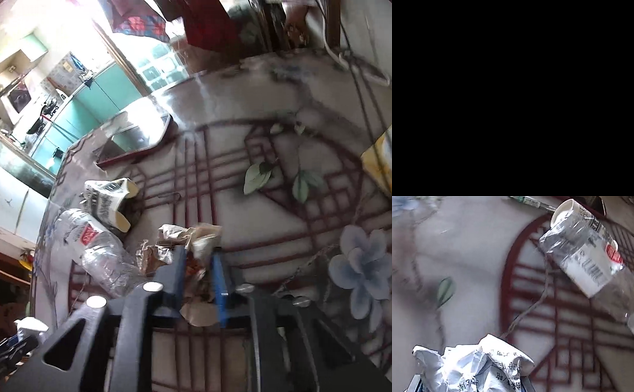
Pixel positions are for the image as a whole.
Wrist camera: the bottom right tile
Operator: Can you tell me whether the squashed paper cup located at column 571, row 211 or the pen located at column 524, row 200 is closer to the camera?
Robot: squashed paper cup
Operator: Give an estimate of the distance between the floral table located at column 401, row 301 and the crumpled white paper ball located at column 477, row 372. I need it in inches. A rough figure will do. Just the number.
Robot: 5
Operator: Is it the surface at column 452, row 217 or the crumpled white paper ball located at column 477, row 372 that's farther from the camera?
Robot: surface at column 452, row 217
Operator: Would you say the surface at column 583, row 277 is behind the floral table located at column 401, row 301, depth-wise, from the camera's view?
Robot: yep
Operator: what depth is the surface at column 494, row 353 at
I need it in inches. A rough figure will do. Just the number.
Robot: 4
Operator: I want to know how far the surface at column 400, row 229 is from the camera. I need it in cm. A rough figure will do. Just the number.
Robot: 22
